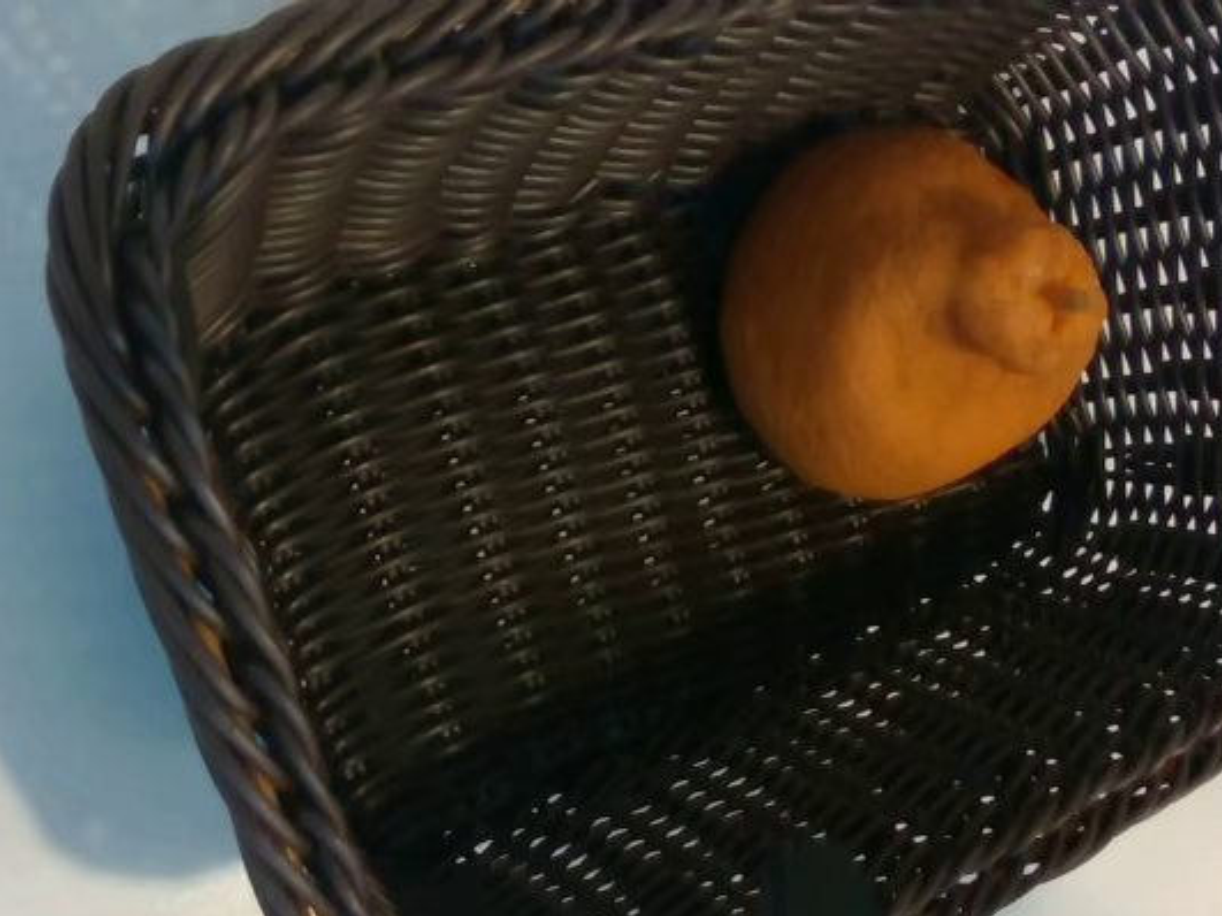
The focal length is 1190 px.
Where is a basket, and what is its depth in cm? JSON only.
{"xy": [528, 654], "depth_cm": 28.4}
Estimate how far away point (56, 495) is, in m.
0.242
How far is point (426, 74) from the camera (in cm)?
18.1
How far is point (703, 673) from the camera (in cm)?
30.5
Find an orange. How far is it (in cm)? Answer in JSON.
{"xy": [914, 321], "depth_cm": 25.8}
